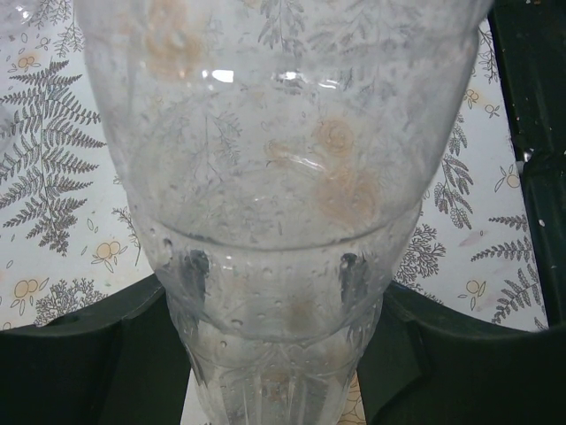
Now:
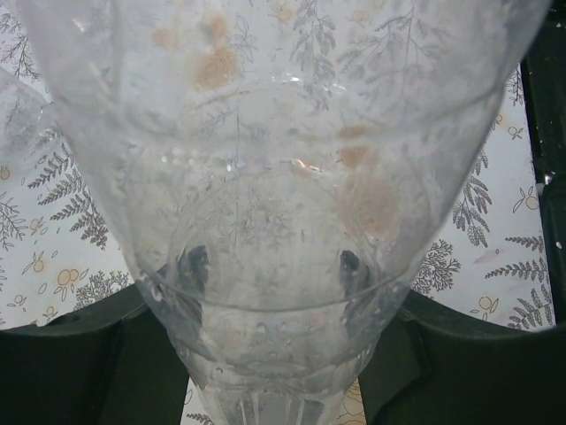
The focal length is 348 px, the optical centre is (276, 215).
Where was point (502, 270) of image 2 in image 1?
[488, 252]
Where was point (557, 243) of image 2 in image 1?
[540, 221]
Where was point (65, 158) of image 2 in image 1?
[18, 159]
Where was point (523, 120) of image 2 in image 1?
[500, 98]
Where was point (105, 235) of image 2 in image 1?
[66, 239]
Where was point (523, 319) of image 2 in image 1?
[511, 300]
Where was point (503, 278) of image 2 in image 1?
[489, 260]
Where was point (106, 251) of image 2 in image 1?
[68, 257]
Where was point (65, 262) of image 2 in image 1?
[22, 272]
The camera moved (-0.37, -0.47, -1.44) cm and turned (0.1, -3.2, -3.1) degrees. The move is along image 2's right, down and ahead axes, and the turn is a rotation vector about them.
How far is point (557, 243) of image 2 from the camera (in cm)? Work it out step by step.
Match in image 1: (540, 221)
Lens distortion: small
Corrected for the turn = (540, 221) rotated by (-0.1, 3.2, 3.1) degrees = (571, 237)
Parallax in x = 571 - 557 = 14 px
Pixels from centre = 571 - 276 = 295 px
Depth = (focal length * move right - pixels from centre * move ahead) / parallax = (348 * (-0.37) - 295 * (-1.44)) / 14 = (-128.76 - (-424.8)) / 14 = 296.04 / 14 = 21.1 cm
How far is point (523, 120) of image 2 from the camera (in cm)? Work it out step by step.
Match in image 1: (500, 98)
Lens distortion: small
Corrected for the turn = (500, 98) rotated by (-0.1, 3.2, 3.1) degrees = (535, 107)
Parallax in y = 107 - 120 = -13 px
Pixels from centre = 107 - 215 = -108 px
Depth = (focal length * move down - pixels from centre * move ahead) / parallax = (348 * (-0.47) - (-108) * (-1.44)) / (-13) = (-163.56 - 155.52) / (-13) = -319.08 / (-13) = 24.5 cm
